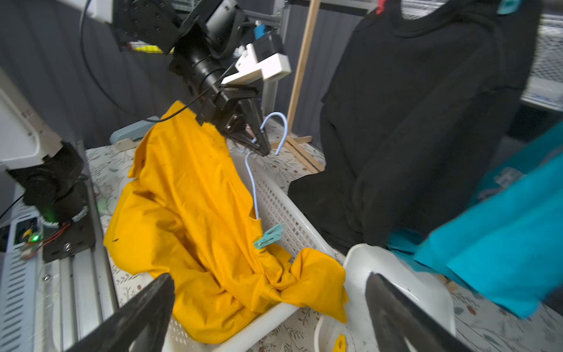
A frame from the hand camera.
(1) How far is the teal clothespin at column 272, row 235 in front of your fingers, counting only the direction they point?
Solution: approx. 7.7 inches
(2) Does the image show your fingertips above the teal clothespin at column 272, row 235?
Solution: no
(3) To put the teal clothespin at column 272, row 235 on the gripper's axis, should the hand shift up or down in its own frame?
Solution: down
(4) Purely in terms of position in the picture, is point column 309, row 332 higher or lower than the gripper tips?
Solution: lower
